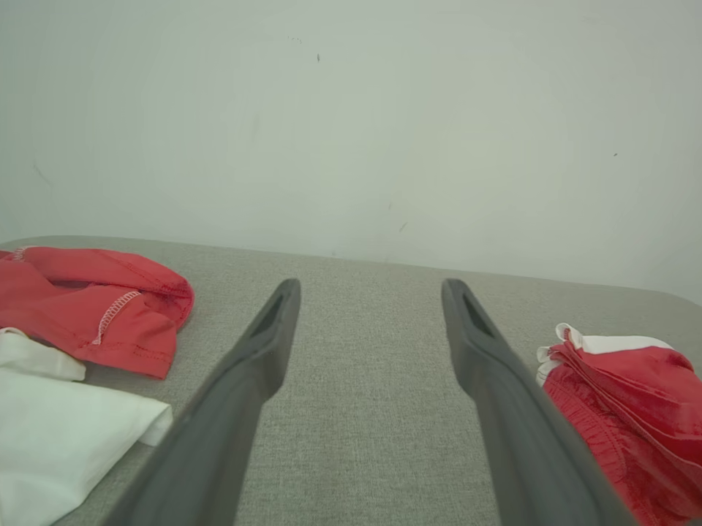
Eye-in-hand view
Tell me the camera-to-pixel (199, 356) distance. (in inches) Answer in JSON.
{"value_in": 10.4}
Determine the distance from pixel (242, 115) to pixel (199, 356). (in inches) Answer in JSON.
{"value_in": 15.5}
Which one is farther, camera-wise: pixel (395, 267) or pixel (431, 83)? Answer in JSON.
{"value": "pixel (431, 83)"}
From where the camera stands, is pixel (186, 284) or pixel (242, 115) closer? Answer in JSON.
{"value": "pixel (186, 284)"}
